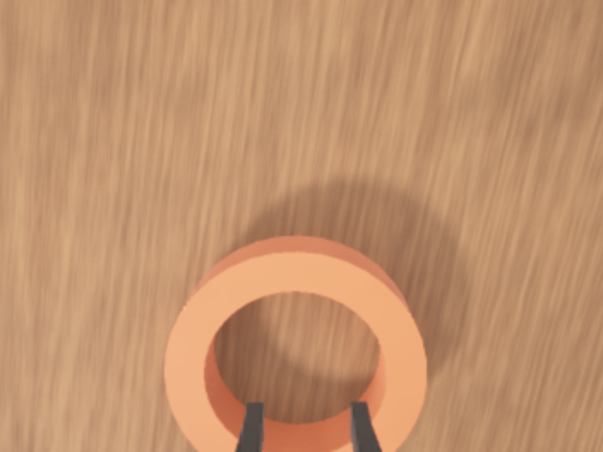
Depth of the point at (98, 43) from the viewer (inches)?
8.6 in
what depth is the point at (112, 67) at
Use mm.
220 mm
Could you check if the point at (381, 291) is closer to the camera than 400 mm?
yes
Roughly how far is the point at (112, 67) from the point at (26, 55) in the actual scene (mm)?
35 mm
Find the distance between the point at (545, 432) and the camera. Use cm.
25.8 cm
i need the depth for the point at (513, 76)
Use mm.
217 mm
